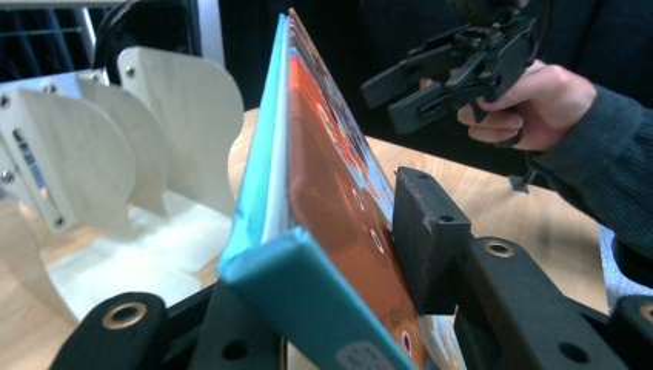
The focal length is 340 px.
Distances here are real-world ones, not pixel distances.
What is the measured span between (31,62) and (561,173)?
6.788 feet

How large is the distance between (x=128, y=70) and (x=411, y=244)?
0.36 meters

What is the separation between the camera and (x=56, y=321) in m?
0.27

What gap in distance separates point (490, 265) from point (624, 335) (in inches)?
0.87

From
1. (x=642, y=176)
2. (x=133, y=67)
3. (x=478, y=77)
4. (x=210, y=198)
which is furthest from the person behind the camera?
(x=210, y=198)

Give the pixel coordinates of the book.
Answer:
(324, 168)

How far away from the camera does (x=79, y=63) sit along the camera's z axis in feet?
5.37

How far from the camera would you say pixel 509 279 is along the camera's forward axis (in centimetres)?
6.2

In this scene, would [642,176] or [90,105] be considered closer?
[90,105]

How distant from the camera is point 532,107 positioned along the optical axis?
288 millimetres

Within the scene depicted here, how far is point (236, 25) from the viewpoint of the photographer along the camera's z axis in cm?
134.1

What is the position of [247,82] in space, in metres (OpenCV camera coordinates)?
(-0.354, -0.458, 1.486)

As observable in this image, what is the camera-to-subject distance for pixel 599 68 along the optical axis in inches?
37.92

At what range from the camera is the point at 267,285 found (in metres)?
0.05

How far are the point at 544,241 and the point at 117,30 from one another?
37.93 inches

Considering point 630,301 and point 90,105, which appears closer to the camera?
point 630,301

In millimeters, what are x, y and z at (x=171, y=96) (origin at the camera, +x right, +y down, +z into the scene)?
(-161, -93, 346)

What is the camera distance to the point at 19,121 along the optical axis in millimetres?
267
